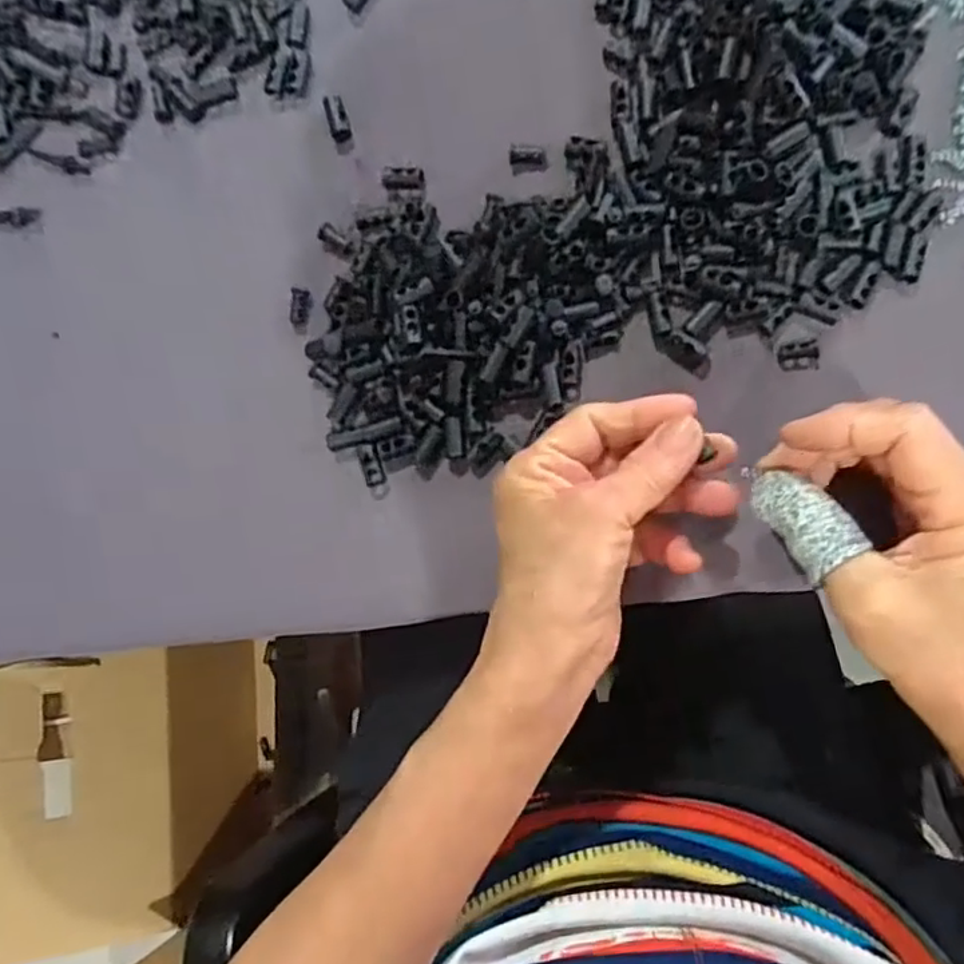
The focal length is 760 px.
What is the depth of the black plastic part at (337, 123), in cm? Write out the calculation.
Endpoints: (331, 95), (343, 145)
Physical size ≈ 2.4 cm
Size in pixels = √((343 - 331)² + (145 - 95)²) = 51 px
Distance from the camera = focal length × physical size / size in pixels = 760 × 2.4 / 51 = 35.8 cm
